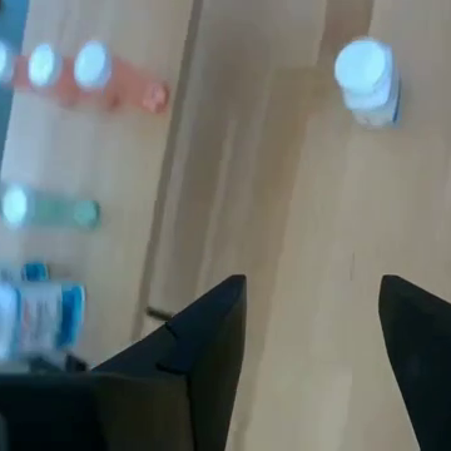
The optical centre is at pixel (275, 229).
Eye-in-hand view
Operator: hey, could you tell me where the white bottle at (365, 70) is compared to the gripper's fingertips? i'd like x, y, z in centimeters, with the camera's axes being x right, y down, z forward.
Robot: [5.6, -13.7, 19.0]
